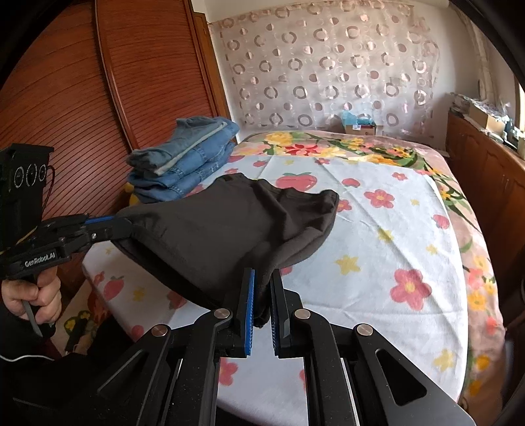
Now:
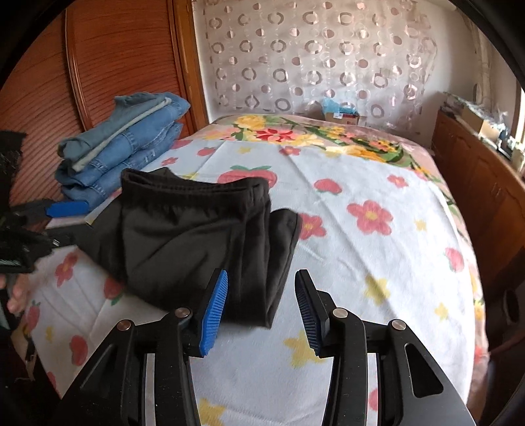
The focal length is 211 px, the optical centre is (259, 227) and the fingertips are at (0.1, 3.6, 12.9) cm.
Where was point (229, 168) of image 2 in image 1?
[282, 175]
